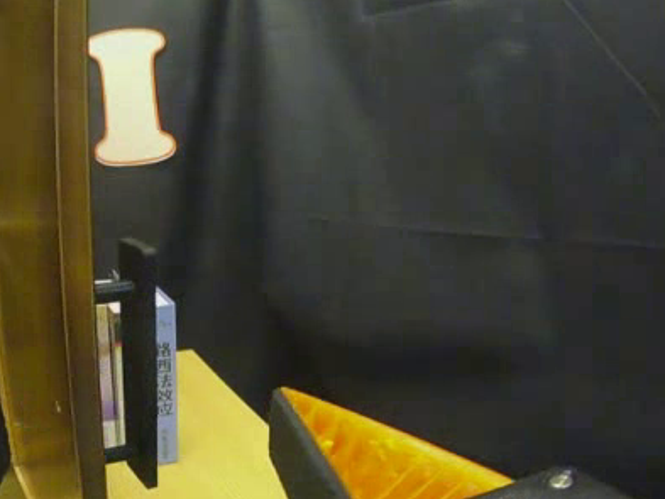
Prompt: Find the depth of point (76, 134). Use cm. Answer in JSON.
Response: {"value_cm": 14.4}

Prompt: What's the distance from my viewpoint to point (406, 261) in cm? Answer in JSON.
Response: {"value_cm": 82.7}

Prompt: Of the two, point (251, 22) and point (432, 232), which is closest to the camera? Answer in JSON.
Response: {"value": "point (432, 232)"}

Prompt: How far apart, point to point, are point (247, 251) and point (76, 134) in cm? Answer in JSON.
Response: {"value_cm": 99.5}

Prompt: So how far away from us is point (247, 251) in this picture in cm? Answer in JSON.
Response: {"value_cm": 113.3}

